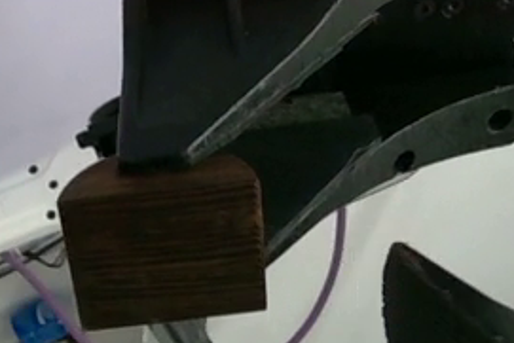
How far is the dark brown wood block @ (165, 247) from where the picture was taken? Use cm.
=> about 12.9 centimetres
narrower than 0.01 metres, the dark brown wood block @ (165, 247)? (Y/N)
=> N
